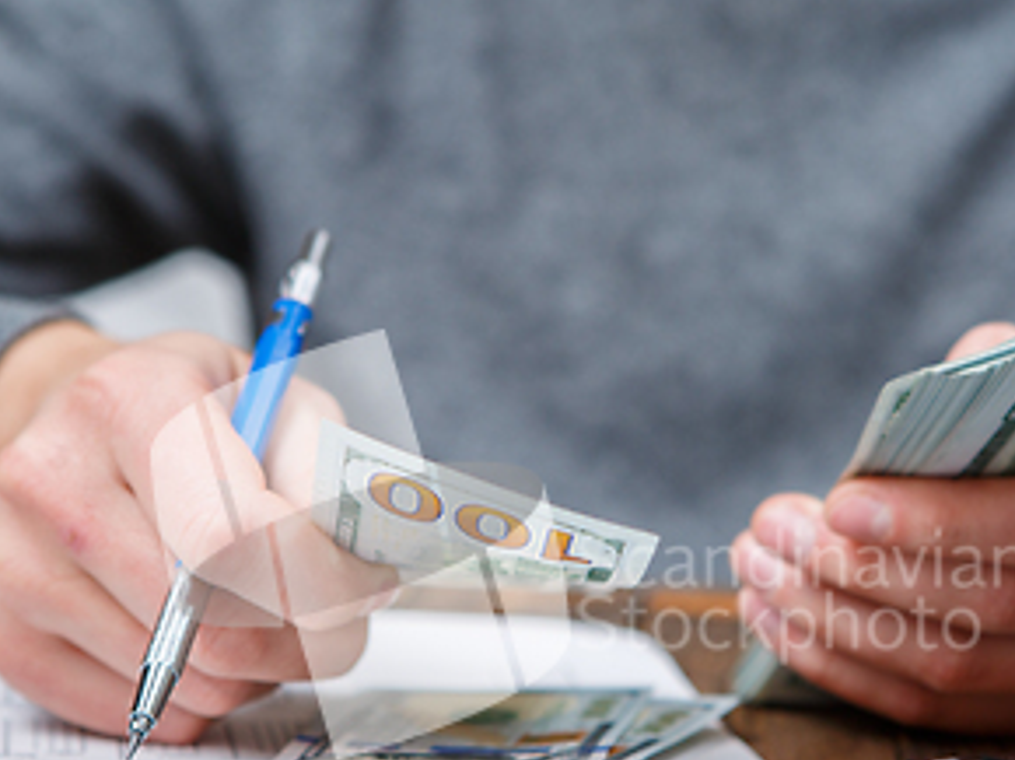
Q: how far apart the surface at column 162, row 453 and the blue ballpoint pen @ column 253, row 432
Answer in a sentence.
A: The estimated distance from the blue ballpoint pen @ column 253, row 432 to the surface at column 162, row 453 is 2.1 centimetres.
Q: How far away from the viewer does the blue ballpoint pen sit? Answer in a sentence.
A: The distance between the lens and the blue ballpoint pen is 37.2 centimetres.
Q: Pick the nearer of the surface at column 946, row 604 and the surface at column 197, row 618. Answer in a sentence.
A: Between the surface at column 946, row 604 and the surface at column 197, row 618, the one more in the foreground is the surface at column 197, row 618.
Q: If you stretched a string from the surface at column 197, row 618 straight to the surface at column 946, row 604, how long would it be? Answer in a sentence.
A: The straight-line distance between the surface at column 197, row 618 and the surface at column 946, row 604 is 18.8 centimetres.
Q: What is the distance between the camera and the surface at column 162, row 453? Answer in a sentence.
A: From where the picture was taken, the surface at column 162, row 453 is about 36.8 centimetres away.
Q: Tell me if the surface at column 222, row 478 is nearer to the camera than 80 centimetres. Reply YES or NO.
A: YES
